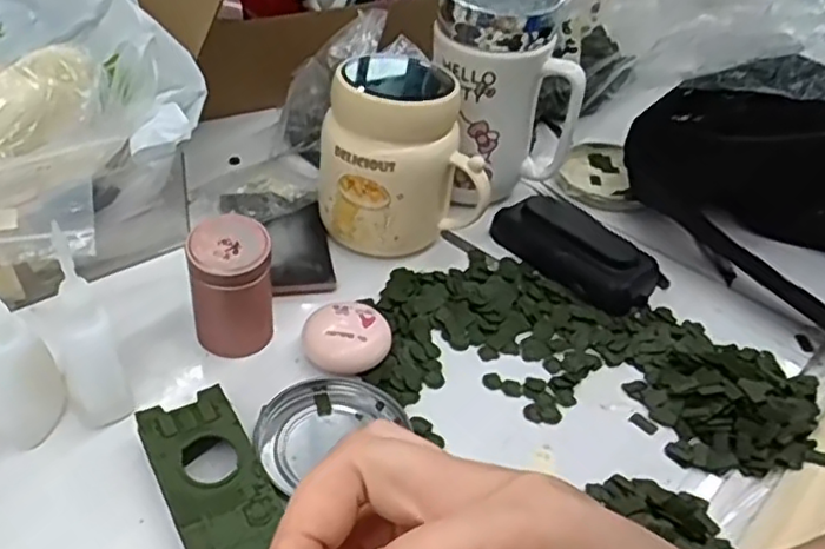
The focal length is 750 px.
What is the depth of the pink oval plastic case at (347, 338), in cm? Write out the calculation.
Edges: (301, 338), (392, 338)
Actual size ≈ 5.2 cm
Apparent size = 392 - 301 = 91 px
Depth = focal length × actual size / apparent size = 750 × 5.2 / 91 = 42.9 cm
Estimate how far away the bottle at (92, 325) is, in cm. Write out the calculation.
Edges: (51, 222), (110, 424)
Actual size ≈ 10.2 cm
Apparent size = √((110 - 51)² + (424 - 222)²) = 210 px
Depth = focal length × actual size / apparent size = 750 × 10.2 / 210 = 36.4 cm
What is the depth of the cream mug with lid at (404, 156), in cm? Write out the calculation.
Edges: (404, 55), (404, 257)
Actual size ≈ 12.7 cm
Apparent size = 257 - 55 = 202 px
Depth = focal length × actual size / apparent size = 750 × 12.7 / 202 = 47.2 cm
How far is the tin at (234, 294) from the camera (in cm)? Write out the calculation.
Edges: (224, 214), (244, 357)
Actual size ≈ 8.0 cm
Apparent size = √((244 - 224)² + (357 - 214)²) = 144 px
Depth = focal length × actual size / apparent size = 750 × 8.0 / 144 = 41.7 cm
